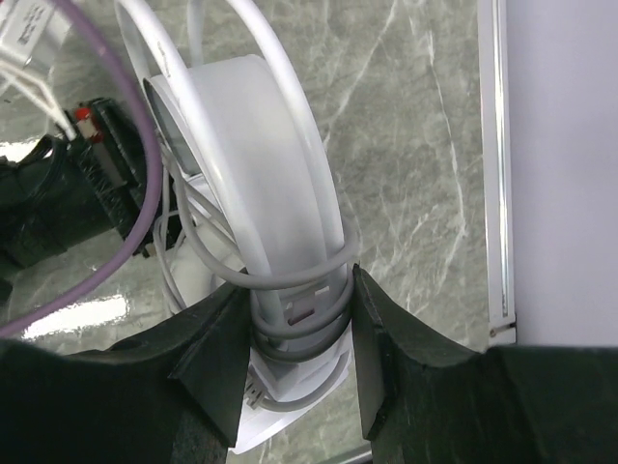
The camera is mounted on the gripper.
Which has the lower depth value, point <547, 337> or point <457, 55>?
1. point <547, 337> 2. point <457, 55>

2

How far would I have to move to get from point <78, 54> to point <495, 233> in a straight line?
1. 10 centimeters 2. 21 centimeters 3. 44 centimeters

3

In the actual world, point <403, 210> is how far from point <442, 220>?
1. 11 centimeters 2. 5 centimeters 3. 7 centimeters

2

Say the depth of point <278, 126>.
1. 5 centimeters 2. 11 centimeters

2

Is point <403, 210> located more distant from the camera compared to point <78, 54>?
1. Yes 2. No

1

